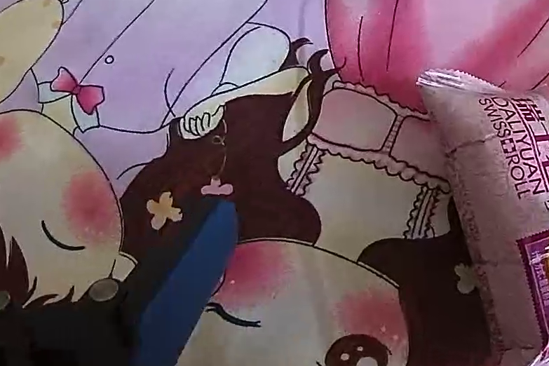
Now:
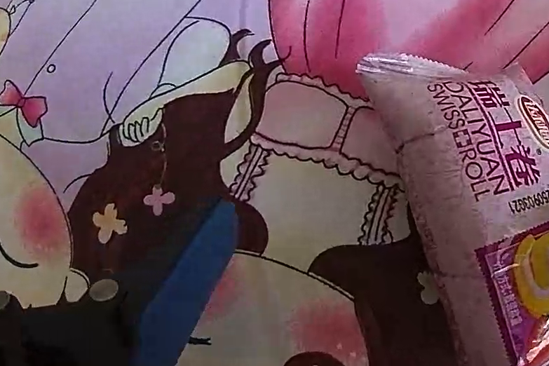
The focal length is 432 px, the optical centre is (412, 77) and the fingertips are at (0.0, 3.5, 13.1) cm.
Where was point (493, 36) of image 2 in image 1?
[524, 58]
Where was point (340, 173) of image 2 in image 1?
[388, 174]
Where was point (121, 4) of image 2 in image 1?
[181, 4]
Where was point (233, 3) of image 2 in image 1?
[292, 12]
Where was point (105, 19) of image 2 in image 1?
[165, 17]
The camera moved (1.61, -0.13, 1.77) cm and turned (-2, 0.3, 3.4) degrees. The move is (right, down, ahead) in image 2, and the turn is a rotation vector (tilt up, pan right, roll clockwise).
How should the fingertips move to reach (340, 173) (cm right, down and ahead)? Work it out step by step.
Match in image 1: (388, 174)
Lens distortion: small
With the camera's turn undone = (388, 174) rotated by (2, -0.3, -3.4) degrees = (391, 160)
Disparity in x = 391 - 340 = 51 px
Pixels from centre = 391 - 412 = -21 px
Depth = (focal length * move right - pixels from centre * move ahead) / disparity = (432 * 1.61 - (-21) * 1.77) / 51 = (695.52 - (-37.17)) / 51 = 732.69 / 51 = 14.4 cm
Right of the camera = (x - centre x) * depth / focal length = (340 - 412) * 14.4 / 432 = -2.4 cm
Down from the camera = (y - centre y) * depth / focal length = (173 - 77) * 14.4 / 432 = 3.2 cm
Offset = (right, down, depth) - fingertips = (-2.4, 3.2, 14.4) - (0.0, 3.5, 13.1) = (-2.4, -0.3, 1.3) cm
Between the fingers? maybe
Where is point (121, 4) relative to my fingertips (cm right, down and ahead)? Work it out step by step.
Match in image 1: (181, 4)
Lens distortion: too large to triangulate
Depth ~ 14.1 cm
Right of the camera ~ -11.5 cm
Down from the camera ~ -2.9 cm
Offset = (right, down, depth) - fingertips = (-11.5, -2.9, 14.1) - (0.0, 3.5, 13.1) = (-11.5, -6.4, 1.0) cm
Between the fingers? no
